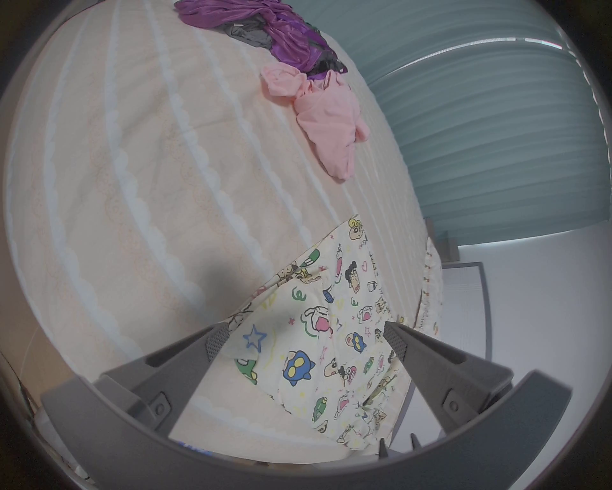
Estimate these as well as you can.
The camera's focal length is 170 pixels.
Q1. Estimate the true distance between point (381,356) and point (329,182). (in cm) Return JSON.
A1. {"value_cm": 43.6}

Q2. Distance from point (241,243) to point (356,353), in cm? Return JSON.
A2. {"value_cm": 29.9}

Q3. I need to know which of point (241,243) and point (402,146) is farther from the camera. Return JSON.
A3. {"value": "point (402,146)"}

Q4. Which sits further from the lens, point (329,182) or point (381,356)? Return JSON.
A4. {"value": "point (381,356)"}

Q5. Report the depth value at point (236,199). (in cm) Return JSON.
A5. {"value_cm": 16.8}

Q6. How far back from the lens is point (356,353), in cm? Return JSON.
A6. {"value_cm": 28.3}

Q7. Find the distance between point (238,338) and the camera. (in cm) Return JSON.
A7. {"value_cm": 12.9}

